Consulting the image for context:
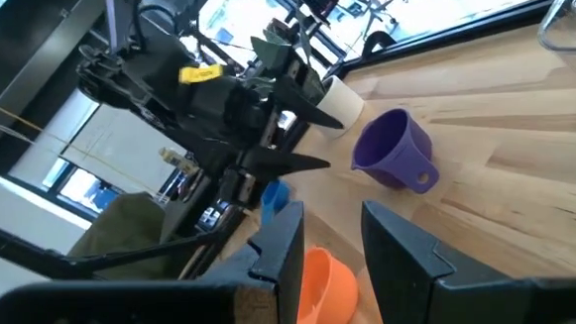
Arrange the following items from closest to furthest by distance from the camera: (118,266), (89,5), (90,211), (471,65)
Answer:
1. (471,65)
2. (118,266)
3. (89,5)
4. (90,211)

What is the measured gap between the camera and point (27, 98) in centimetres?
293.9

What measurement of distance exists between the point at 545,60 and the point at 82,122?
139.37 inches

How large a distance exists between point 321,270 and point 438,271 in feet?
0.990

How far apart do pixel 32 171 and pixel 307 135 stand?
3.379m

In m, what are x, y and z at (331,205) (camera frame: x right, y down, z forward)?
(0.065, 0.064, 0.471)

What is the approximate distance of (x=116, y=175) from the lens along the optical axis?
126.80 inches

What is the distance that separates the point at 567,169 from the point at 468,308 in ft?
0.819

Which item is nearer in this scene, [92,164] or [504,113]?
[504,113]

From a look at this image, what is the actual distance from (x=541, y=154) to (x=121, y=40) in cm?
138.8

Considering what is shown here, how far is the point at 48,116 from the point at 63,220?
0.983m

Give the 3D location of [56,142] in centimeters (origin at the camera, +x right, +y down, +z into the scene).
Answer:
(-216.5, -18.7, 309.6)

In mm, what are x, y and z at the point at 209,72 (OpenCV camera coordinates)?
(-74, -85, 308)

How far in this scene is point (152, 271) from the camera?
137.9 cm

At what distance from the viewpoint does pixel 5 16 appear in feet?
9.213

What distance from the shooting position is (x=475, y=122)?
1.073ft

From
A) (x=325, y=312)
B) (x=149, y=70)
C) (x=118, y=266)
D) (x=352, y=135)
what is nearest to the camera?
(x=325, y=312)

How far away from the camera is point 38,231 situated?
121.23 inches

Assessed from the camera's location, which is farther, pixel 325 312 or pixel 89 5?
pixel 89 5

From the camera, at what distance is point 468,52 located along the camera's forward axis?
41.3 cm

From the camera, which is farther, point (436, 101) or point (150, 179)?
point (150, 179)

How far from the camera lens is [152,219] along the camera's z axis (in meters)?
1.525

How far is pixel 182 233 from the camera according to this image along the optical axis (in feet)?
3.718
